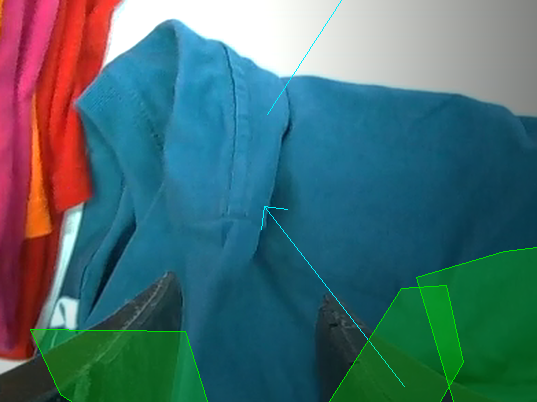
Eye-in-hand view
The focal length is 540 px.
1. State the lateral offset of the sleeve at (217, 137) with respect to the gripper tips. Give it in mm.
left: 10 millimetres
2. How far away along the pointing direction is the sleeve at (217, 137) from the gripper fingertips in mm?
about 78 millimetres
